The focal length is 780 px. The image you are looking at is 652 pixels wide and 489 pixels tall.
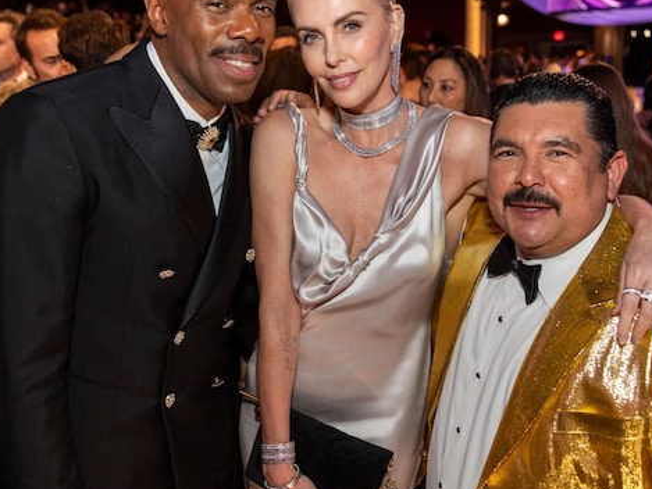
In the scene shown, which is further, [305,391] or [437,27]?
[437,27]

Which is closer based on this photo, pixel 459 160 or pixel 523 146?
pixel 523 146

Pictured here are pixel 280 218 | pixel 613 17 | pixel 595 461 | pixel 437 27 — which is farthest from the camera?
pixel 437 27

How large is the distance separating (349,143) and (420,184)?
0.66 feet

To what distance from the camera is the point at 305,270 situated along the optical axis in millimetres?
1841

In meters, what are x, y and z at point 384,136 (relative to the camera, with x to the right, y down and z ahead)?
(0.14, -0.26, 1.86)

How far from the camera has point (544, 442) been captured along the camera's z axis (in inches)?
57.0

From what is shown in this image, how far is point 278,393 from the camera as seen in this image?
1856mm

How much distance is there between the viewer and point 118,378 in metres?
1.65

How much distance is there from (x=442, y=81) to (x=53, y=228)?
298 centimetres

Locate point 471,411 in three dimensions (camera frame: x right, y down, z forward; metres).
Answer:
(0.31, 0.35, 1.63)

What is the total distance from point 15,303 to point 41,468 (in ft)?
1.07

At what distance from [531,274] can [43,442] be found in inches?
39.7

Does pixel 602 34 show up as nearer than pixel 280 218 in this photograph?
No

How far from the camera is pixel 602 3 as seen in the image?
10950 millimetres

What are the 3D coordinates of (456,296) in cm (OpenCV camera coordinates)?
(30, 12, 181)

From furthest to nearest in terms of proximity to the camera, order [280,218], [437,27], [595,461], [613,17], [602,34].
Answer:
[437,27], [602,34], [613,17], [280,218], [595,461]

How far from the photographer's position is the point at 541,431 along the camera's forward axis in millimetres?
1448

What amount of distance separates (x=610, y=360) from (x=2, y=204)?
1143 millimetres

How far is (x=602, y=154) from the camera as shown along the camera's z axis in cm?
150

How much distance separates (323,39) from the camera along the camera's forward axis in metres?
1.74

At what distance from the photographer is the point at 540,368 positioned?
1.46 meters

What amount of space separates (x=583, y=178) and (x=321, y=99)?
2.69ft
